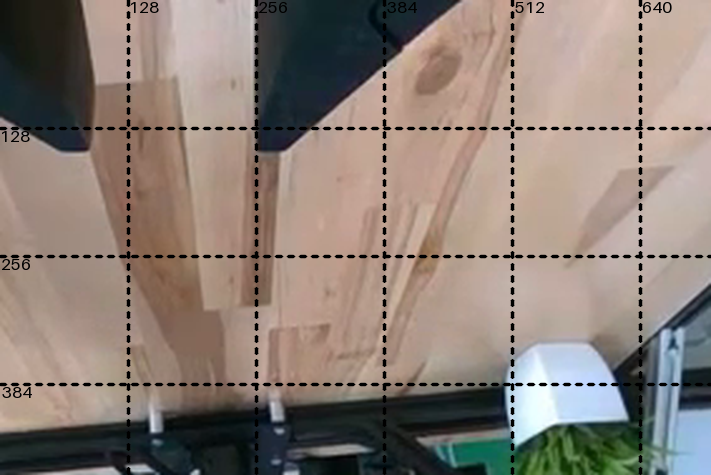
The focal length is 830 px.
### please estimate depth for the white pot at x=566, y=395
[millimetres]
616 millimeters

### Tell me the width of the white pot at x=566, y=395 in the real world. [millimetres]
83 millimeters

